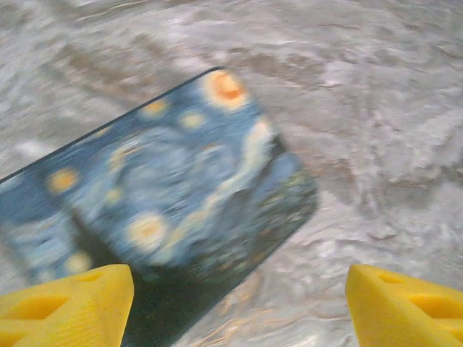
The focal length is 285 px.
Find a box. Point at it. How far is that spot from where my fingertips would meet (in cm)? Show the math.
Where the fingertips would meet: pixel (238, 280), depth ≈ 9.3 cm
Box: pixel (166, 195), depth ≈ 17.5 cm
Forward = object depth - fingertip depth = 17.5 - 9.3 = 8.2 cm
Right of the fingertips ≈ -4.3 cm
Down from the fingertips ≈ -2.2 cm
Straight-line distance = √(forward² + right² + down²) = √(8.2² + (-4.3)² + (-2.2)²) = 9.5 cm
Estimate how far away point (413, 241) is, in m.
0.323
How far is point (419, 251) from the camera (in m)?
0.323
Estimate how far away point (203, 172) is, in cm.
18.5
